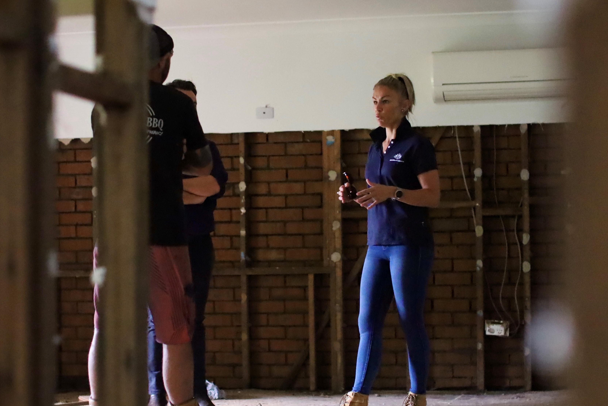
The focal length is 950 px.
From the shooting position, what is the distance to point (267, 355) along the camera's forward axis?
20.4 ft

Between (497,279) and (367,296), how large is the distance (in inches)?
92.6

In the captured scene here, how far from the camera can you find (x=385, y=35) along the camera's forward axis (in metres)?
6.38

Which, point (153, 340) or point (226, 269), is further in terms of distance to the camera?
point (226, 269)

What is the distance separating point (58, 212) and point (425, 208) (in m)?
3.22

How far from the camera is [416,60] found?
6294 mm

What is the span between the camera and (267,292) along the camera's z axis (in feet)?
20.5

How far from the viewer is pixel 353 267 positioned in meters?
6.16

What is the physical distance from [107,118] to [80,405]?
142 inches

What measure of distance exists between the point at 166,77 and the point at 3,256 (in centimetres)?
251

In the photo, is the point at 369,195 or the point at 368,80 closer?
the point at 369,195

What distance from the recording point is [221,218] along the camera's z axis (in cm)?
629

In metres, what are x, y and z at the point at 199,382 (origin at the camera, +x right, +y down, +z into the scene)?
(-0.50, 0.86, 4.59)

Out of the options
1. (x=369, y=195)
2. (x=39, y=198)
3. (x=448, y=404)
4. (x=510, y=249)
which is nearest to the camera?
(x=39, y=198)

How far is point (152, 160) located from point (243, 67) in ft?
11.4

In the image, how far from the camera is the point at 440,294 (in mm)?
6127

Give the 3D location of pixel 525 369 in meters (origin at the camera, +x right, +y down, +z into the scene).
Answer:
(1.37, 1.03, 5.97)

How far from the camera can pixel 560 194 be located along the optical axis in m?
5.73

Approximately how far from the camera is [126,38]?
5.75 ft

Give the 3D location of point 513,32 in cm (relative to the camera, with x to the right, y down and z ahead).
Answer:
(137, -112, 630)

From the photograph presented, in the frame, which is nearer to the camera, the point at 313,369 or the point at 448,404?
the point at 448,404

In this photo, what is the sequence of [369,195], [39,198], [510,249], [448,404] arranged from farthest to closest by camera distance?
[510,249] > [448,404] > [369,195] > [39,198]

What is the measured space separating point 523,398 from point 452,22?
2488 mm
